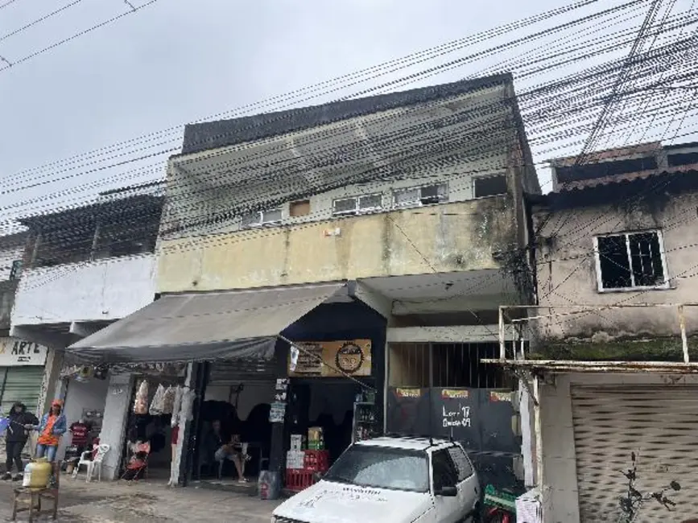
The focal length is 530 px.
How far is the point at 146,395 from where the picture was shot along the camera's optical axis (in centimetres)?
1371

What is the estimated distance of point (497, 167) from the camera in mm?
12102

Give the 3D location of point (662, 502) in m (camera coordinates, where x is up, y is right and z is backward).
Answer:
(-3.93, 5.10, -8.68)

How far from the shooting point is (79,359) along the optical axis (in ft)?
35.6

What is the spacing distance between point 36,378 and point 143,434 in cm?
478

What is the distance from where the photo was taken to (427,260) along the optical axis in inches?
421

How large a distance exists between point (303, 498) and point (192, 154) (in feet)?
33.7

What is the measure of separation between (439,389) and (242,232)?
591 cm

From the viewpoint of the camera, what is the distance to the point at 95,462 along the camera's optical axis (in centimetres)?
1353

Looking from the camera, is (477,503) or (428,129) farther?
(428,129)

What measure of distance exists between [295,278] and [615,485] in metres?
7.31

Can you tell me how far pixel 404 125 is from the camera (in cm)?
1218

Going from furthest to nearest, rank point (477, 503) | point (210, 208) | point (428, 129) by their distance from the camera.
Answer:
point (210, 208)
point (428, 129)
point (477, 503)

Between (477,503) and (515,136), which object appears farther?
(515,136)

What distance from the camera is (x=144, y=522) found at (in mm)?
8906

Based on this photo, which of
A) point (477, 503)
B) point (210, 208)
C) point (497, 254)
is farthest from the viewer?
point (210, 208)

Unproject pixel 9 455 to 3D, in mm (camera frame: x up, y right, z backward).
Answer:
(-4875, -8553, -13414)

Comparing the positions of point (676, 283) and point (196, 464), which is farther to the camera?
point (196, 464)

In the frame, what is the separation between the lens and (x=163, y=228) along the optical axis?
14422 millimetres

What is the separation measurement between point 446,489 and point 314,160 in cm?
880

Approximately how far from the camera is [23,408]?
14.1m

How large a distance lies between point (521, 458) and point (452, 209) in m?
4.90

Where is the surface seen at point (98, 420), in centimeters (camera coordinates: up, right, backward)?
(-485, -764, -1625)
